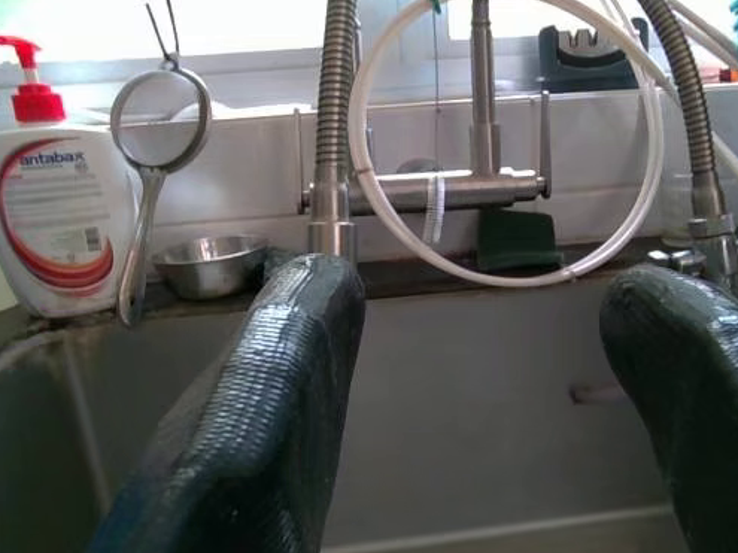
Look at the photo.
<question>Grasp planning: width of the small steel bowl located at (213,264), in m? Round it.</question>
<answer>Approximately 0.07 metres.</answer>
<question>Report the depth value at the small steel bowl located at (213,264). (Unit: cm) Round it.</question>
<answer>Roughly 43 centimetres.</answer>
